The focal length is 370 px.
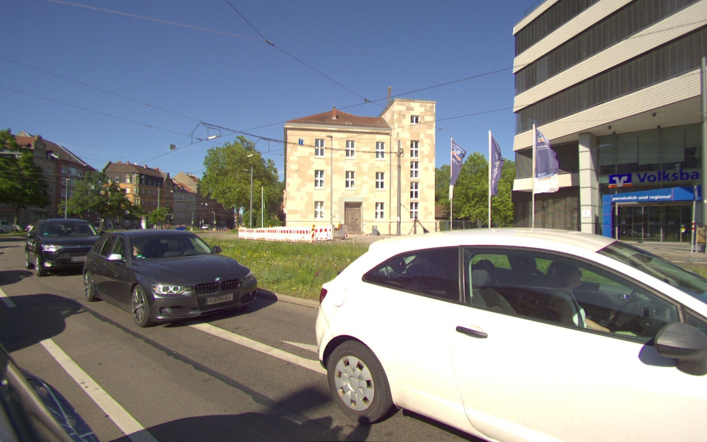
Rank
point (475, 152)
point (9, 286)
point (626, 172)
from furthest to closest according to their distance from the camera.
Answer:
point (475, 152), point (626, 172), point (9, 286)

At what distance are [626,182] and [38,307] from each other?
3463cm

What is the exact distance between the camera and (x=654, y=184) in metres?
30.1

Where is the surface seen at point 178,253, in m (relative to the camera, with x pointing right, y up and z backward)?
(-3.46, -0.68, -7.49)

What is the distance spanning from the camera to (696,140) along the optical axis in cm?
2573

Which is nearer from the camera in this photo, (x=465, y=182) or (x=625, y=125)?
(x=625, y=125)

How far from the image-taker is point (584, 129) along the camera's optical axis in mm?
27575

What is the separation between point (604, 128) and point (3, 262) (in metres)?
36.6

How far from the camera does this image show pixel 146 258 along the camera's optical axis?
6.00 meters

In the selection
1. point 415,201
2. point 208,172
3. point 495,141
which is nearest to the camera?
point 495,141

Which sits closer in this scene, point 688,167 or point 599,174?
point 688,167

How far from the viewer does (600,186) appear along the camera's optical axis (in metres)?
29.5

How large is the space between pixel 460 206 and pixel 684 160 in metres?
40.1

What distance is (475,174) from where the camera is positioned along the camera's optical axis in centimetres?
6887

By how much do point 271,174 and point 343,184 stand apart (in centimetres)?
2987

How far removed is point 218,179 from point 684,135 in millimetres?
58465

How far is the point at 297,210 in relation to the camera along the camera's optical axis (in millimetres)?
41672

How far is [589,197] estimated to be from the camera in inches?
1114

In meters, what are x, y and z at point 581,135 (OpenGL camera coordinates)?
(18.07, 6.34, -28.37)

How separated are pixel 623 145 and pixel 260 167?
5301cm

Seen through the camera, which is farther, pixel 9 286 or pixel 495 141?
pixel 495 141

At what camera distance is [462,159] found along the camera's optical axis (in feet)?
80.7

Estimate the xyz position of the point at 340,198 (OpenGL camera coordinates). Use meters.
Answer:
(-0.86, 2.38, -42.55)
